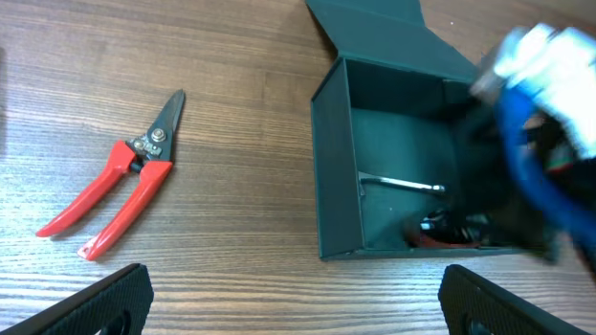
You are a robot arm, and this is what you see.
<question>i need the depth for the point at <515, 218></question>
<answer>About 224 millimetres</answer>
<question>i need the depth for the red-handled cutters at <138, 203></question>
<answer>About 253 millimetres</answer>
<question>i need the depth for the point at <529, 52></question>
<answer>About 176 millimetres</answer>
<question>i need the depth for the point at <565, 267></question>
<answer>About 398 millimetres</answer>
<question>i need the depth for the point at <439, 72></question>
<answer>About 328 millimetres</answer>
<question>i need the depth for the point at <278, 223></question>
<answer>About 298 millimetres</answer>
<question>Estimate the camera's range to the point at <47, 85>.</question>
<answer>About 276 millimetres</answer>
